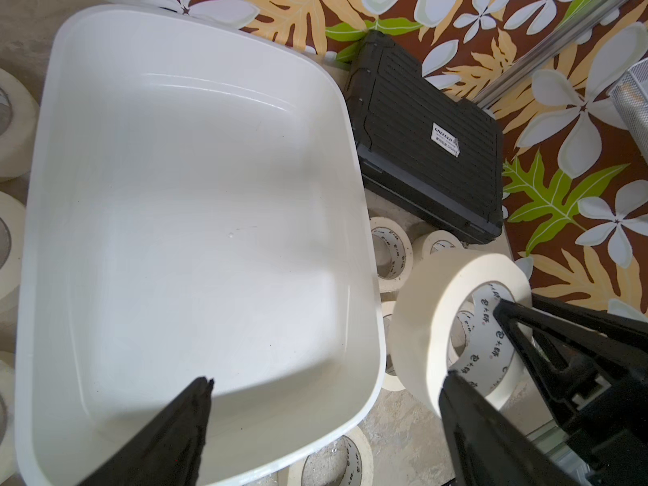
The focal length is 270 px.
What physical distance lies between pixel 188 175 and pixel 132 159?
2.52 inches

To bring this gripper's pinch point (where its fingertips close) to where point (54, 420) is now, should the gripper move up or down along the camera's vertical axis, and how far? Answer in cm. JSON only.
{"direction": "down", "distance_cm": 8.0}

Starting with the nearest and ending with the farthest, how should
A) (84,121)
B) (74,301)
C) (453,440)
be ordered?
(453,440) < (74,301) < (84,121)

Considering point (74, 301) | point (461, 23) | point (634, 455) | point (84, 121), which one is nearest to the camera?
point (634, 455)

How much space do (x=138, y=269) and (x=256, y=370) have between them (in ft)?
0.587

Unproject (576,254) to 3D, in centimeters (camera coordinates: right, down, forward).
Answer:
(55.1, 2.2, 57.7)

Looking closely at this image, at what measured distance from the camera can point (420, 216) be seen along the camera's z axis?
514 mm

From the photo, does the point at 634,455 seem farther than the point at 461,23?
No

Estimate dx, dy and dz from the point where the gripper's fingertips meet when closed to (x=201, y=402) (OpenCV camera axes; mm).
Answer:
(-43, -1, -6)

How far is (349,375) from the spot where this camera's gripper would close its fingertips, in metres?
0.282

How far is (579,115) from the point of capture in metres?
0.564

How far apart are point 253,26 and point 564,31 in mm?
653

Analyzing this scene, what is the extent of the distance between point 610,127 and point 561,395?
62.1cm

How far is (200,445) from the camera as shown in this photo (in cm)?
9.0

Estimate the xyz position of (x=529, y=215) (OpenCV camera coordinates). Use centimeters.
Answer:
(51.2, -6.4, 66.2)

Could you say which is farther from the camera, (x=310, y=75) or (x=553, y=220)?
(x=553, y=220)

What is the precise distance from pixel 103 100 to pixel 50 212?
0.565 feet

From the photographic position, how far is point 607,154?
52.6 cm

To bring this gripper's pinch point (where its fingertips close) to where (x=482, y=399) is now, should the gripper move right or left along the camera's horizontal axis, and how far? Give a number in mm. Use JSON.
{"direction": "right", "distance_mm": 44}

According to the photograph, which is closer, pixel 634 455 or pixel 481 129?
pixel 634 455

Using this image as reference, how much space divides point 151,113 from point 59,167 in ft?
0.495

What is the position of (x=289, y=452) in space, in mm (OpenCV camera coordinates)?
(-33, 188, 265)

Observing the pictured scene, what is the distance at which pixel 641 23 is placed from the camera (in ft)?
1.568

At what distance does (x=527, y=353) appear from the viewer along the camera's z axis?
0.642 ft

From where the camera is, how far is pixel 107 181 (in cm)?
32.8

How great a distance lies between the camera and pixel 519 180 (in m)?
0.680

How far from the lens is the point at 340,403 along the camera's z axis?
32.1 cm
